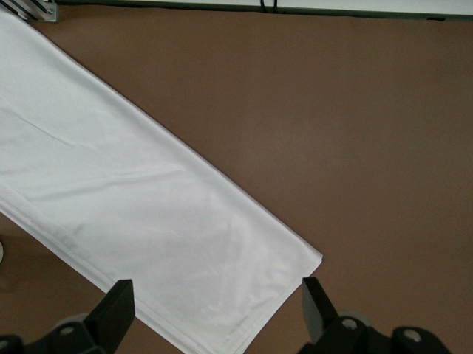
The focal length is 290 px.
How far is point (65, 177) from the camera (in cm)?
49.5
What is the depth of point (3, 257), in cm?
50.6
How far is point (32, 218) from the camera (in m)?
0.501
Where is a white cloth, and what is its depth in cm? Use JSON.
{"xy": [148, 221], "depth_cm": 49.1}
